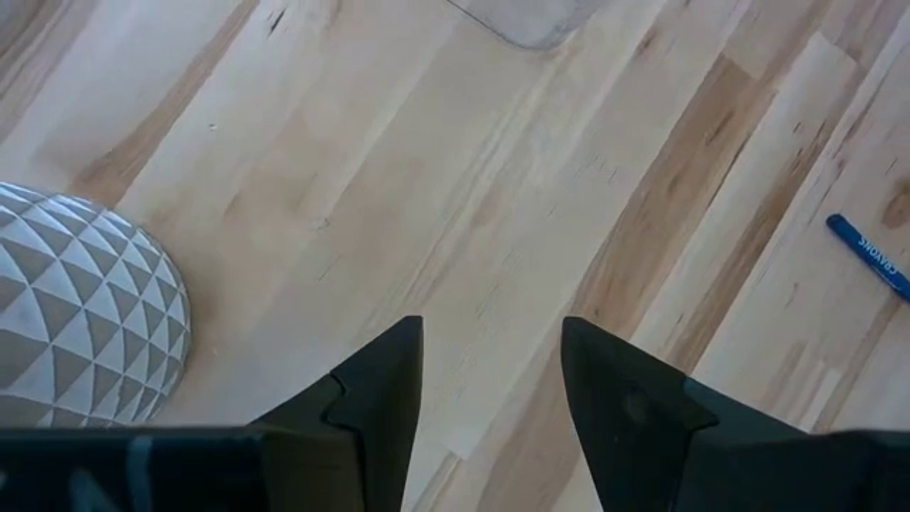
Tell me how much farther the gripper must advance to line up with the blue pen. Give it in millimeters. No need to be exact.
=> 171 millimeters
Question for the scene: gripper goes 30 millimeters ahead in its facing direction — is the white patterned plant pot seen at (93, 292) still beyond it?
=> Yep
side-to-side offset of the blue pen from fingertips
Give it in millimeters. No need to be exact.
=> Right by 237 millimeters
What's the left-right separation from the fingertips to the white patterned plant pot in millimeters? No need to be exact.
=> Left by 133 millimeters
